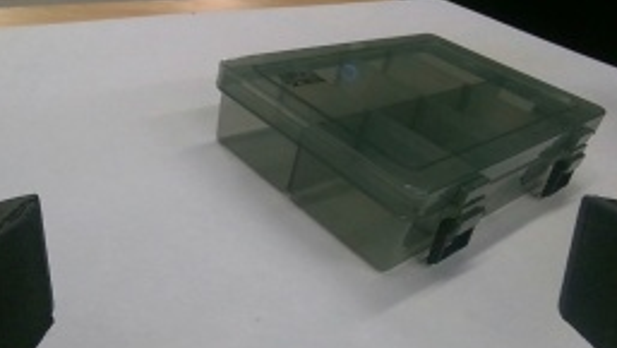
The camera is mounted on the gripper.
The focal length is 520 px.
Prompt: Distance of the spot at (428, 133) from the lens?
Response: Estimated at 10.3 in.

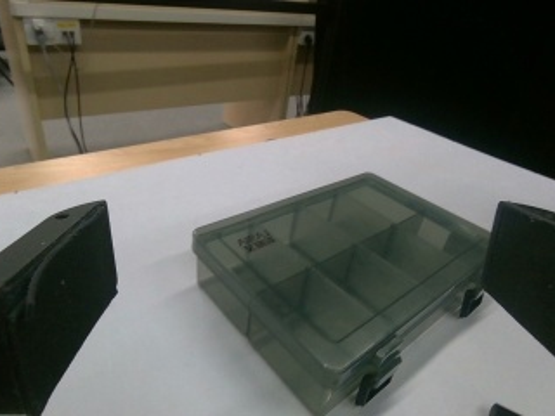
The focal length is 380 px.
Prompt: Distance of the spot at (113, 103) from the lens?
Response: Estimated at 58.7 in.

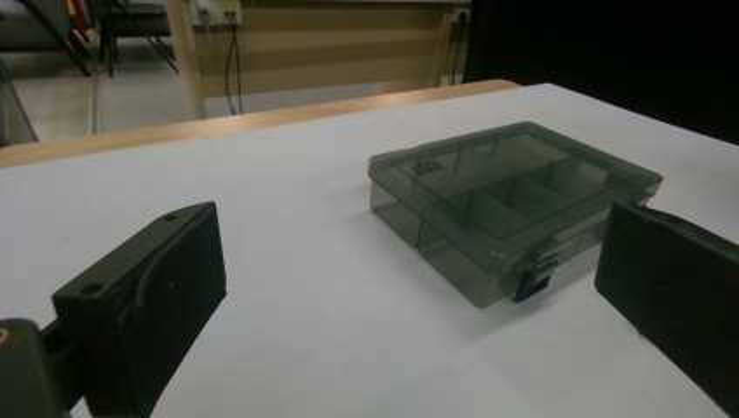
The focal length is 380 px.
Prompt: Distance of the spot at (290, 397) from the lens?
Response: Estimated at 7.0 in.

